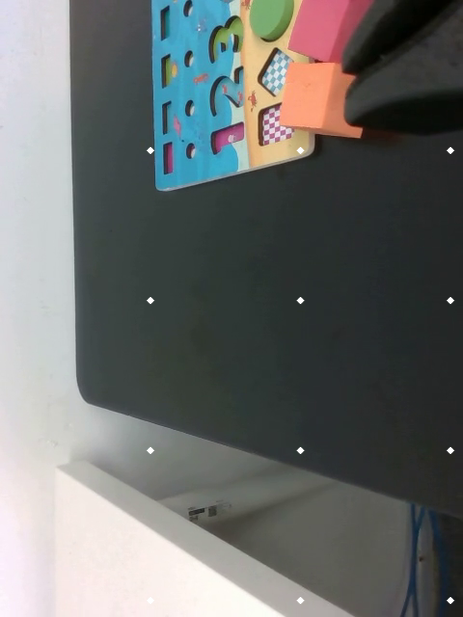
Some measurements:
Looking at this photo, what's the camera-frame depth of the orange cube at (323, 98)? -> 32.5 centimetres
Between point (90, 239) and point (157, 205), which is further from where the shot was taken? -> Point (90, 239)
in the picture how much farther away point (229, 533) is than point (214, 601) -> 28.2 centimetres
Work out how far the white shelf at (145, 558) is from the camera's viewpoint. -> 49.9 centimetres
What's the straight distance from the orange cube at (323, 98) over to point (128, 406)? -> 35.0 centimetres
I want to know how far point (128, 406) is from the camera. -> 56.1 centimetres
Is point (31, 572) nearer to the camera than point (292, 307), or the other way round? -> Point (292, 307)
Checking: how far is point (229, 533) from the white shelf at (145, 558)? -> 22.5 centimetres
